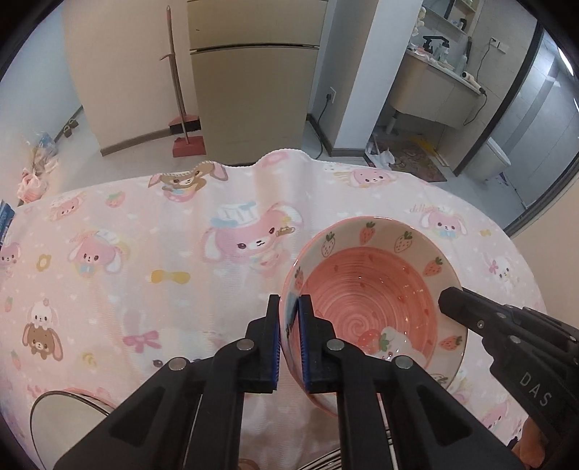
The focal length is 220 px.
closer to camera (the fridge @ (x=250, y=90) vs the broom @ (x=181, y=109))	fridge
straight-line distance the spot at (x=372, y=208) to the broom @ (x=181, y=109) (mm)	1226
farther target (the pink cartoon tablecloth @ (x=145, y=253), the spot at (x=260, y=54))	spot at (x=260, y=54)
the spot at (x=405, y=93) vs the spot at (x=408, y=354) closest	spot at (x=408, y=354)
